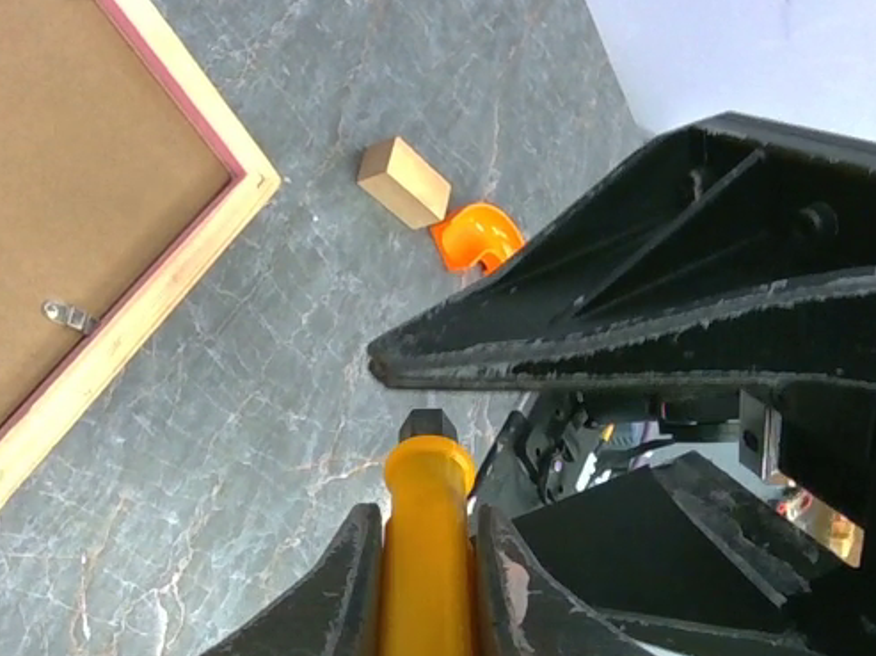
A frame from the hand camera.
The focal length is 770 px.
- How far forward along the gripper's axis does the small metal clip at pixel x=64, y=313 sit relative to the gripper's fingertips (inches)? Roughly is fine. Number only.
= 5
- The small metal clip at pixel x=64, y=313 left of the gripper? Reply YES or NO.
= YES
